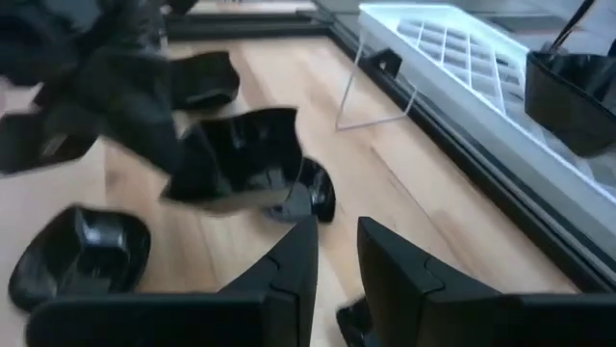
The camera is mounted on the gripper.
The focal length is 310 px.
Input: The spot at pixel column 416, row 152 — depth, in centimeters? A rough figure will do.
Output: 42 centimeters
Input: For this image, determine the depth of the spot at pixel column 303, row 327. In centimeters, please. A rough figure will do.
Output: 7 centimeters
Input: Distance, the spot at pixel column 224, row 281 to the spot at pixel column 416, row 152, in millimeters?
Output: 293 millimeters
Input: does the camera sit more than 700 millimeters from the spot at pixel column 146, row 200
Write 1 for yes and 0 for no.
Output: 0
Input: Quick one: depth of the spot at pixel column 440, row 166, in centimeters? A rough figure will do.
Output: 41 centimeters
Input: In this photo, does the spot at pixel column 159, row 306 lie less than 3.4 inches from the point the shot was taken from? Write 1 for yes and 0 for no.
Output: 1
